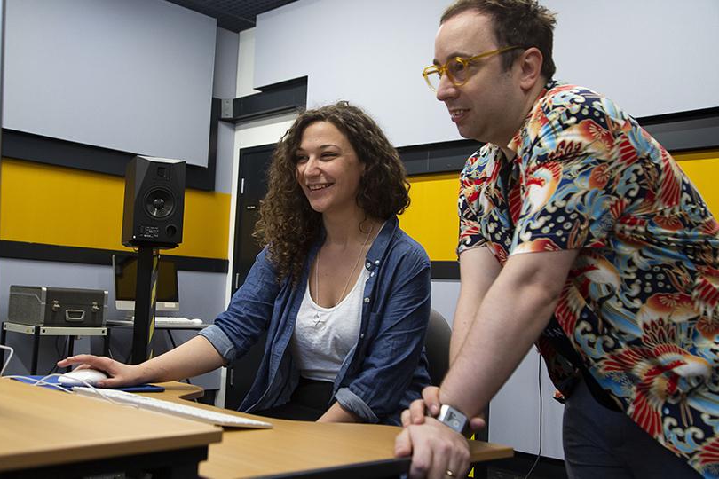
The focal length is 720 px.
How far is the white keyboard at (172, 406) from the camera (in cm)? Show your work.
Edge pixels: (75, 387), (266, 429)
True size ≈ 32.5 cm
Size in the image = √((266 - 75)² + (429 - 387)²) = 196 px
Depth = focal length × true size / size in the image = 720 × 32.5 / 196 = 119.4 cm
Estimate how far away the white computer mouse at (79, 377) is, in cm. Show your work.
Edge pixels: (58, 377), (107, 378)
True size ≈ 10.7 cm
Size in the image = √((107 - 58)² + (378 - 377)²) = 49 px
Depth = focal length × true size / size in the image = 720 × 10.7 / 49 = 157.2 cm
